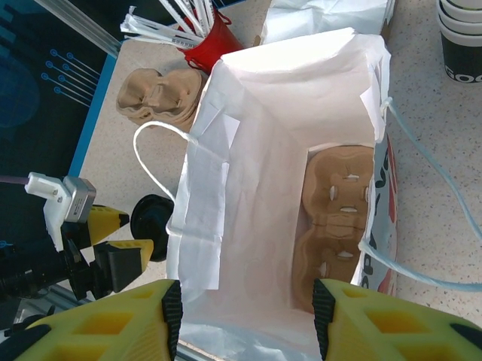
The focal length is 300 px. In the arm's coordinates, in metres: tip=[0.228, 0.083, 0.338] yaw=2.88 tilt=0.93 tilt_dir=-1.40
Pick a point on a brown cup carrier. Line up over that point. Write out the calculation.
Brown cup carrier: pixel (339, 174)
Where the gripper would land: (378, 292)
Error right in the picture ≈ -0.026 m
Error up in the picture ≈ 0.159 m
Picture right, in the arm's axes = (cos(yaw), sin(yaw)) = (cos(2.88), sin(2.88)) = (-0.966, 0.259)
Picture up, in the arm's axes = (-sin(yaw), cos(yaw)) = (-0.259, -0.966)
Move = error right · picture right + error up · picture up = -0.026 · (-0.966, 0.259) + 0.159 · (-0.259, -0.966) = (-0.016, -0.160) m
New position = tip + move = (0.228, 0.083) + (-0.016, -0.160) = (0.212, -0.077) m
Length of the move = √((-0.016)² + (-0.160)²) = 0.161 m
Lined up already (within 0.02 m)? 0.161 ≥ 0.02, so no
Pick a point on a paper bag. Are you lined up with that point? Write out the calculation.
Paper bag: pixel (285, 101)
Where the gripper would land: (378, 292)
Error right in the picture ≈ -0.037 m
Error up in the picture ≈ 0.181 m
Picture right, in the arm's axes = (cos(yaw), sin(yaw)) = (cos(2.88), sin(2.88)) = (-0.966, 0.259)
Picture up, in the arm's axes = (-sin(yaw), cos(yaw)) = (-0.259, -0.966)
Move = error right · picture right + error up · picture up = -0.037 · (-0.966, 0.259) + 0.181 · (-0.259, -0.966) = (-0.011, -0.184) m
New position = tip + move = (0.228, 0.083) + (-0.011, -0.184) = (0.217, -0.101) m
Length of the move = √((-0.011)² + (-0.184)²) = 0.184 m
Lined up (within 0.02 m)? 0.184 ≥ 0.02, so no
